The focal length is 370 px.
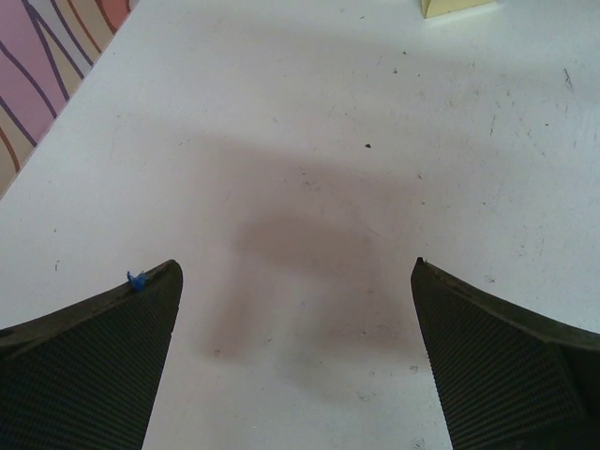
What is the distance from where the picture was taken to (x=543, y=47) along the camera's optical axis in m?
0.228

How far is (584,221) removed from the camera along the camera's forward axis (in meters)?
0.187

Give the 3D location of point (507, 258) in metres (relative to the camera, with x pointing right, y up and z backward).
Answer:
(0.105, -0.017, -0.184)

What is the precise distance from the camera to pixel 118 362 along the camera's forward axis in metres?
0.098

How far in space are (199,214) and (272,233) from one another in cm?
4.5

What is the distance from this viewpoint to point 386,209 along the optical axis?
0.201 m

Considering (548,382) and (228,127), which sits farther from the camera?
(228,127)

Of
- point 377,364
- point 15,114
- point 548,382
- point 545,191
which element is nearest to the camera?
point 548,382

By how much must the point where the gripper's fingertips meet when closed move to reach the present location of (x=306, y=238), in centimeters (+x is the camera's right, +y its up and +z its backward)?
(0.5, 1.0, -5.0)

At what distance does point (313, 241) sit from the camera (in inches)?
7.81

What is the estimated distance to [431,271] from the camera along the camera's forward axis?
13.2 centimetres

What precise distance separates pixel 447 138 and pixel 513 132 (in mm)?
37

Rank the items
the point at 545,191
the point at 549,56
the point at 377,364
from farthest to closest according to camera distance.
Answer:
the point at 549,56 → the point at 545,191 → the point at 377,364

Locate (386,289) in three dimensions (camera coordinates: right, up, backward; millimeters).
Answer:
(44, -33, -186)

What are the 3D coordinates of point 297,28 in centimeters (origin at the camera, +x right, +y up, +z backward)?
(-0.2, 13.7, -25.5)

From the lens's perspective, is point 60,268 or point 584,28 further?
point 584,28

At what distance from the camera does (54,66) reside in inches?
12.00

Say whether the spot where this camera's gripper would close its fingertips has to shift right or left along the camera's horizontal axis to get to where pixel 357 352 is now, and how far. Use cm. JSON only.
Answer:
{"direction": "right", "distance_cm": 2.9}

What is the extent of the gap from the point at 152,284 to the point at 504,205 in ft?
0.578

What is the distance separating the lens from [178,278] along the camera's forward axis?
0.148m

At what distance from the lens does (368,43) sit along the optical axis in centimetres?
24.4

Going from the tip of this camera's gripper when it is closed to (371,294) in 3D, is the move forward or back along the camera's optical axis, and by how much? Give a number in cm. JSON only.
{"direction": "forward", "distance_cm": 3.6}

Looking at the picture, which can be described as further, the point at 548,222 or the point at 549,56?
the point at 549,56

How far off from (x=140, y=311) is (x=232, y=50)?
206 millimetres

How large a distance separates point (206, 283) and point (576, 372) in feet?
0.544

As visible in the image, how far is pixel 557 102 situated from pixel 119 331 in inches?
9.86

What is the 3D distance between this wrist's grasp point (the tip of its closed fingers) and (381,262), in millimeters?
60
